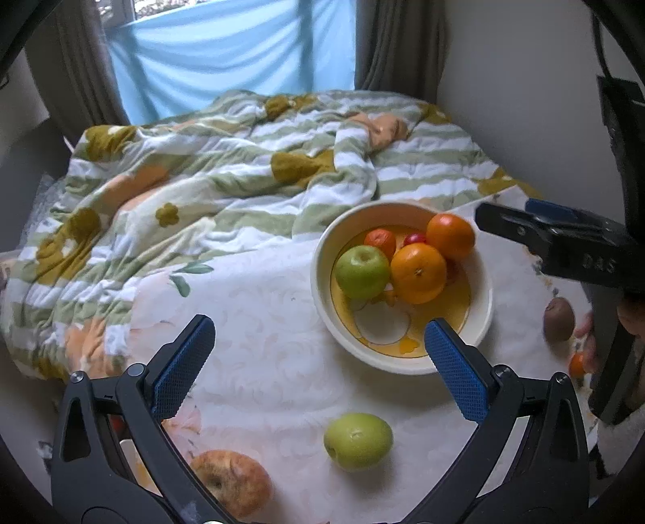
For this image, determine the depth of point (419, 425). Measure in meters. Leave out the unit.
0.175
how far away is point (149, 309) from the camera in this shot
Measure in meters. Leave out the unit.
0.241
By what amount is point (345, 171) deeper than point (231, 362)? Measure in meters. Leave out the unit.
0.336
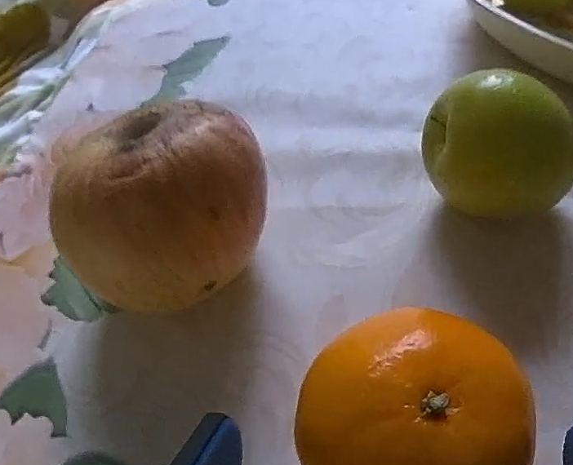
For this image, determine the depth of point (287, 179). Measure in meters. Leave out the unit.
0.202
how far away is point (374, 80) from the camera in this shot
Measure in meters. Leave out the unit.
0.233
By what amount is point (109, 308) deeper than point (426, 400)? Measure in meters. Leave out the unit.
0.088
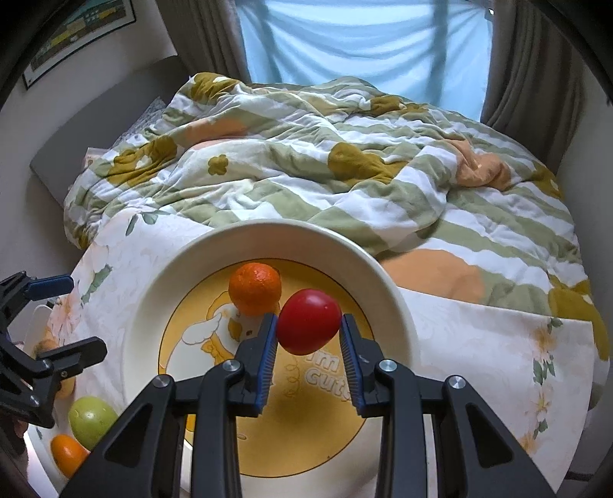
For this image, determine the depth of point (269, 86). Measure in meters. Leave out the unit.
0.933
how far away is point (173, 202) from the camera in this shot
Measure in meters. Leave out the unit.
0.571
